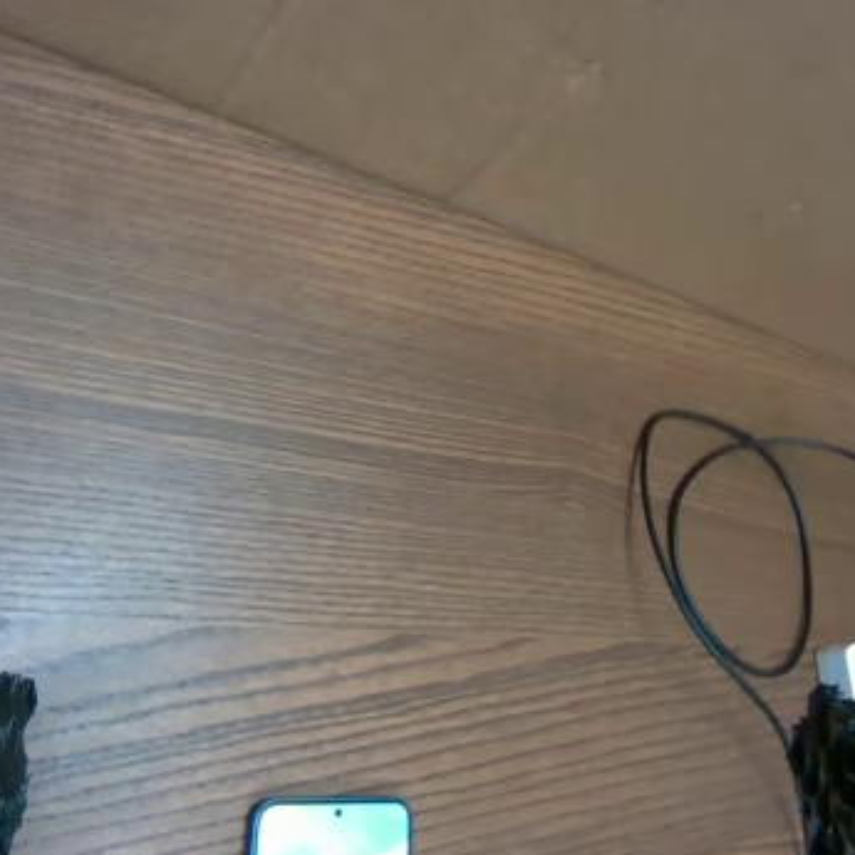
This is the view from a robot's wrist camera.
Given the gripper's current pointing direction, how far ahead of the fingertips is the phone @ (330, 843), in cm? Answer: 15.8 cm
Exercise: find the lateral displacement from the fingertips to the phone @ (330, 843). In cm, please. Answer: 4.1 cm left
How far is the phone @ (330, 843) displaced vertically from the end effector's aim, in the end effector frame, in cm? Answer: 22.5 cm down
